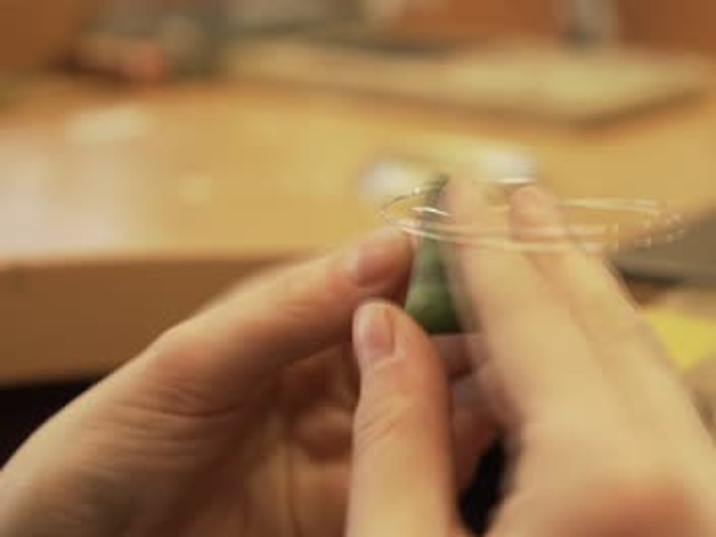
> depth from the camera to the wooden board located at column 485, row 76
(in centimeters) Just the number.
103.6
